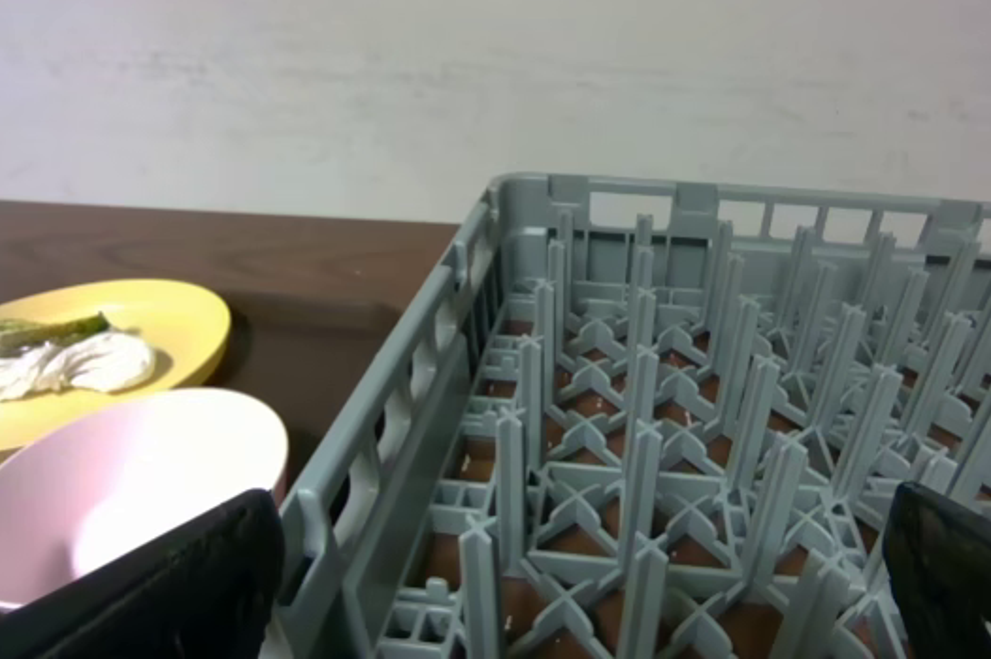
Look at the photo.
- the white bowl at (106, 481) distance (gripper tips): 29.0 cm
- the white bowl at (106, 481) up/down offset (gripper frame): 11.6 cm down
